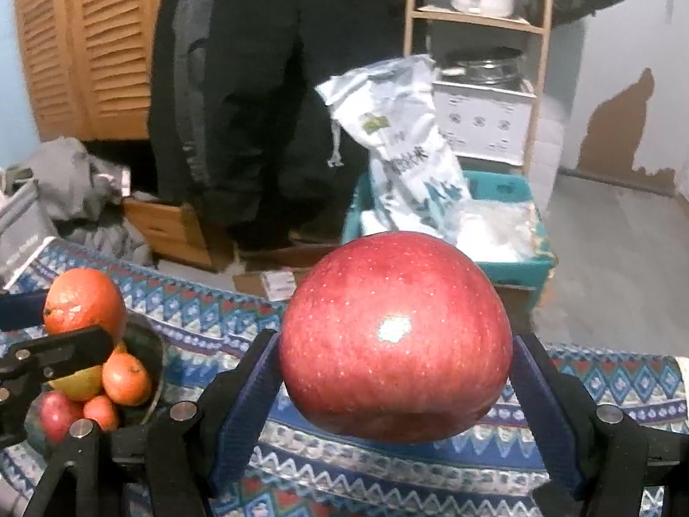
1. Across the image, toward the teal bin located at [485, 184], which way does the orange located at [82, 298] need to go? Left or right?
Right.
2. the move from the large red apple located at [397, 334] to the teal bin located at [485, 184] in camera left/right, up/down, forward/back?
7.5 inches to the right / 5.5 inches up / 27.4 inches forward.
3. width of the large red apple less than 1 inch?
Nope.
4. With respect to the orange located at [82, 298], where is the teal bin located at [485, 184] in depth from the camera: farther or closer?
Farther.
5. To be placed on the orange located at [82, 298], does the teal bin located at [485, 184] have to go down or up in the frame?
Down.
